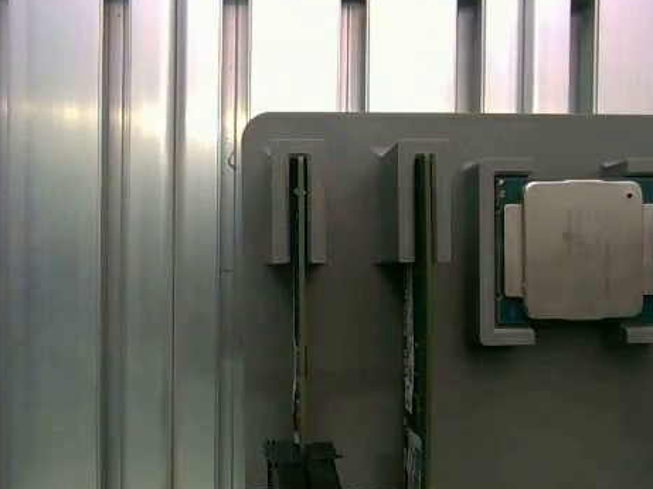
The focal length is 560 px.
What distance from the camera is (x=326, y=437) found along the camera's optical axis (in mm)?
178

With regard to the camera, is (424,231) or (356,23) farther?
(356,23)

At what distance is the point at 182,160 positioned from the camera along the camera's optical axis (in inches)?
7.38

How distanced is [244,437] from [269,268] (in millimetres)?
57

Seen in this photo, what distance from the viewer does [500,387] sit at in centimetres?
18.7

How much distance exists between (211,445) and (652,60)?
0.203 metres

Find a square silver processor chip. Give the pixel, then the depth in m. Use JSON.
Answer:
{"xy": [581, 251], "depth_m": 0.178}

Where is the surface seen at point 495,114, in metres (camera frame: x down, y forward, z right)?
(-0.043, 0.194, 0.056)

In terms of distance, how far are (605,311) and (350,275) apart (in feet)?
0.260

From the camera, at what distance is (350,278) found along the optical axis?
0.599ft

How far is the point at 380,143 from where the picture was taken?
0.614ft

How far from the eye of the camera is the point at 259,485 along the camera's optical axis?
0.588 ft

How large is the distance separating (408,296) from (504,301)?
30mm

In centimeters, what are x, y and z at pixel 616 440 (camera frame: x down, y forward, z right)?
(6.6, 19.1, 9.8)

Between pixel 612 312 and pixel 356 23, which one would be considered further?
pixel 356 23

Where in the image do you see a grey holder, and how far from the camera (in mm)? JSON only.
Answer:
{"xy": [349, 393], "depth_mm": 180}

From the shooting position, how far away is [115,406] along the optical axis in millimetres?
180

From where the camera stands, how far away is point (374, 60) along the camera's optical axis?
0.195 metres
